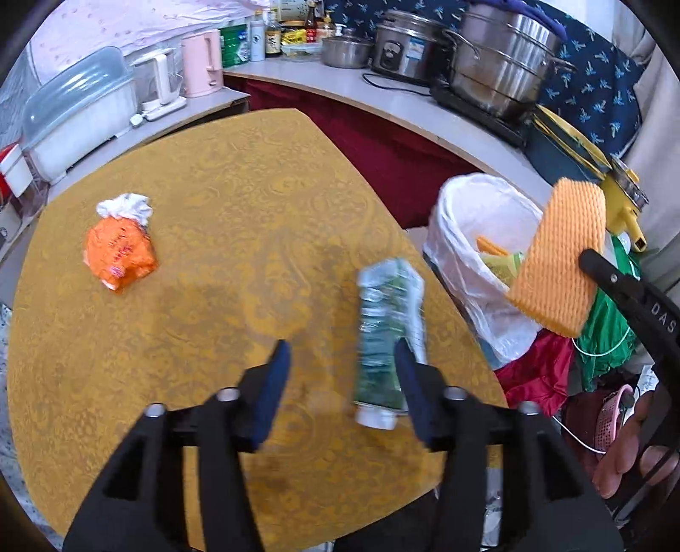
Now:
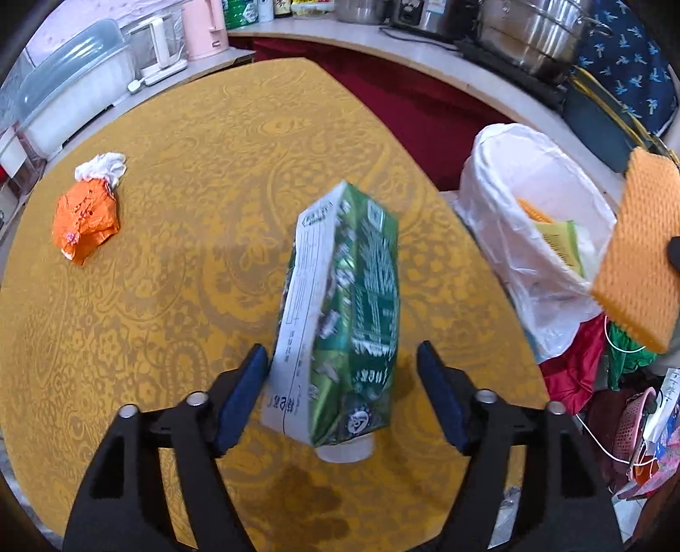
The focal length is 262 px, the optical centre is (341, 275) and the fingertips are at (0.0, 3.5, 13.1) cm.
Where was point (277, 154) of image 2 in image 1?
[289, 213]
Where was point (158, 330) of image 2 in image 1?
[209, 348]
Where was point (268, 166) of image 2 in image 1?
[283, 223]
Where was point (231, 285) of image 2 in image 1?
[267, 314]
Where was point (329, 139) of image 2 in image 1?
[327, 200]
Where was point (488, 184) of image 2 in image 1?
[447, 231]
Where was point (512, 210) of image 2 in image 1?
[465, 251]
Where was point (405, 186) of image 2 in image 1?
[386, 238]
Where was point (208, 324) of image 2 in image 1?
[251, 342]
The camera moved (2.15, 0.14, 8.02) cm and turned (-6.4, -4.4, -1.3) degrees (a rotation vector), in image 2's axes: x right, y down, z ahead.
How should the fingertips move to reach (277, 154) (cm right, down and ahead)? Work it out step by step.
In image 1: (289, 213)
Lens distortion: too large to triangulate
Depth by eye ≈ 22.2 cm
Right of the camera ≈ -5.9 cm
Down from the camera ≈ -11.3 cm
Offset = (right, down, depth) - fingertips = (-5.9, -11.3, 22.2) - (0.0, 3.5, 13.1) = (-5.9, -14.8, 9.1) cm
If I closed now, would that point be between the fingertips? no
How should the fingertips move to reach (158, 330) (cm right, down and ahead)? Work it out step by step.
In image 1: (209, 348)
Lens distortion: too large to triangulate
Depth by eye ≈ 14.5 cm
Right of the camera ≈ -12.5 cm
Down from the camera ≈ 3.8 cm
Offset = (right, down, depth) - fingertips = (-12.5, 3.8, 14.5) - (0.0, 3.5, 13.1) = (-12.5, 0.3, 1.4) cm
If I closed now, would that point be between the fingertips? no
